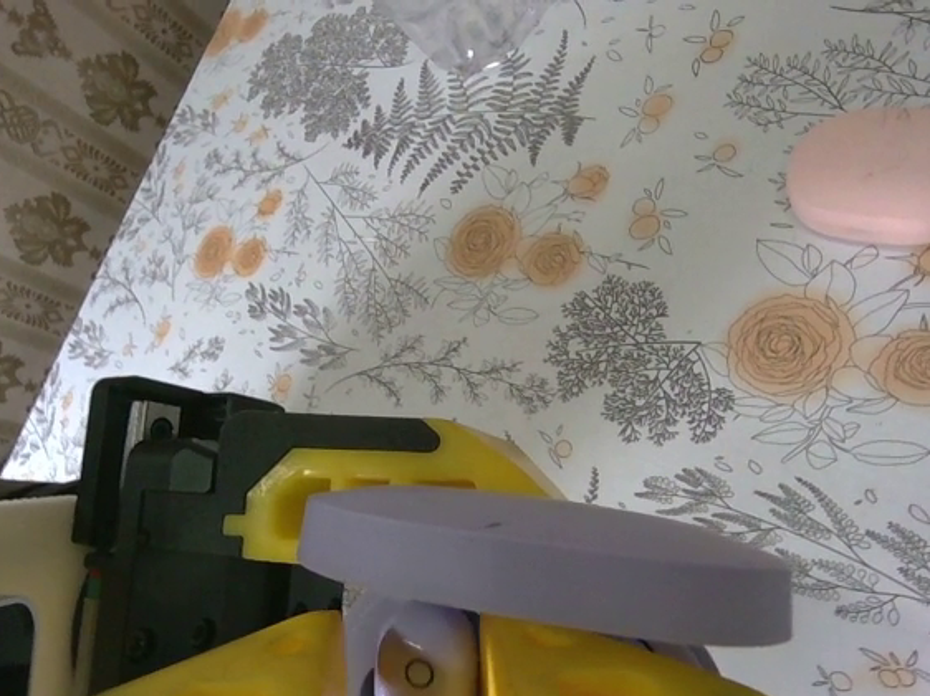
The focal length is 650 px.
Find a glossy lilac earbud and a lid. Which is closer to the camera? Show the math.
Glossy lilac earbud: pixel (417, 670), depth ≈ 9.2 cm
Lid: pixel (566, 562), depth ≈ 6.2 cm
Depths: 6.2 < 9.2
Closer to the camera: lid
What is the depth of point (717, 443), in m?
0.239
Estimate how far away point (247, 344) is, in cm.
40.5
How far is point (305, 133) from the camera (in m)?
0.434
